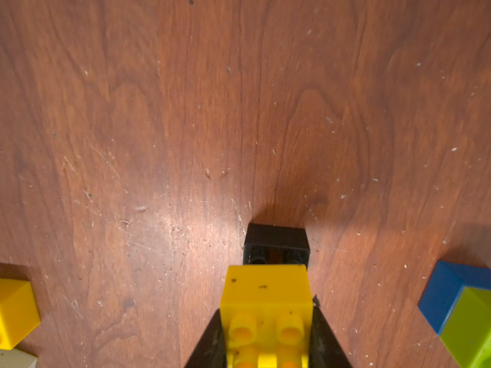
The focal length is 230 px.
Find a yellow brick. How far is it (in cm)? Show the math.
Pixel: (266, 305)
Endpoints: (221, 320), (311, 320)
Span in the image = 311 - 221 = 90 px
Physical span ≈ 3.2 cm
Distance from the camera = focal length × physical span / span in the image = 230 × 3.2 / 90 = 8.2 cm
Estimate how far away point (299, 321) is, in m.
0.080
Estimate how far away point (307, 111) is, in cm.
10.7
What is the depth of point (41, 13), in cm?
9.7
